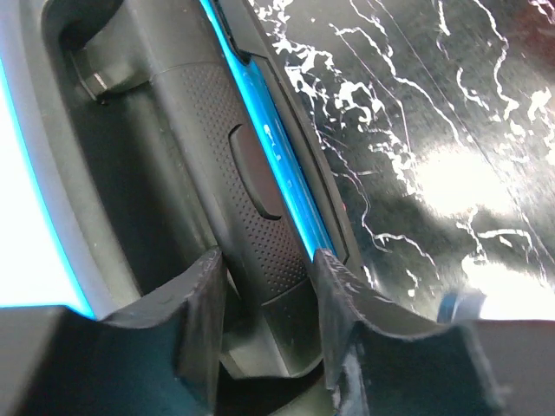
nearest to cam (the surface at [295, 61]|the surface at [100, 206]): The surface at [100, 206].
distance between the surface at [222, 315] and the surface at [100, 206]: 6.3 centimeters.
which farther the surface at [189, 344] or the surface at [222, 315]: The surface at [222, 315].
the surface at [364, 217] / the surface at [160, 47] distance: 23.8 centimeters.
